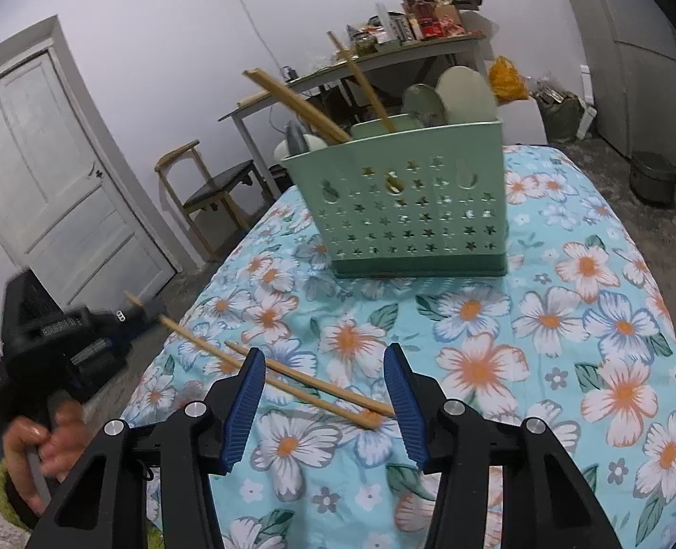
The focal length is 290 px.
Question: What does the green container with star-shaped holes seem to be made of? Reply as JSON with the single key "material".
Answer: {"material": "plastic"}

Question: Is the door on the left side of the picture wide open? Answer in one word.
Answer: No

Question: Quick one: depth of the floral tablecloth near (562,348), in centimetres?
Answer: 16.1

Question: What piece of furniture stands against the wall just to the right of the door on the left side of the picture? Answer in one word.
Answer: Chair

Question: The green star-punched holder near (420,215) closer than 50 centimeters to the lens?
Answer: Yes.

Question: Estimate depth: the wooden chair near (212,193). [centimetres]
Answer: 131.7

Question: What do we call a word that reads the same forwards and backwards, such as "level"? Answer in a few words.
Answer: A palindrome

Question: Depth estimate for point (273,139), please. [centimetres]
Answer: 206.8

